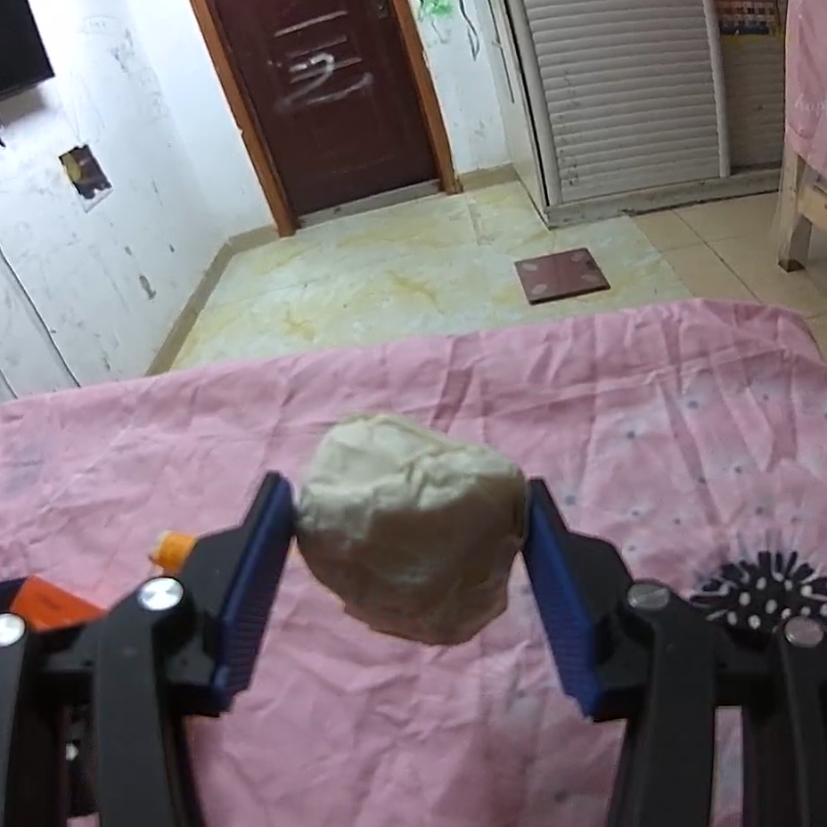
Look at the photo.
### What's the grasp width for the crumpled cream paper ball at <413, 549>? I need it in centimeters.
Maybe 4.8 centimeters.

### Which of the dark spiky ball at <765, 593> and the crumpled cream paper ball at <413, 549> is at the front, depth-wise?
Should be the crumpled cream paper ball.

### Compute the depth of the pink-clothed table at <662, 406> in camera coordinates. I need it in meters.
Maybe 0.207 meters.

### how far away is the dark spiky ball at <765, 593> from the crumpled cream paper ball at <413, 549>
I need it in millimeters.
About 125 millimeters apart.

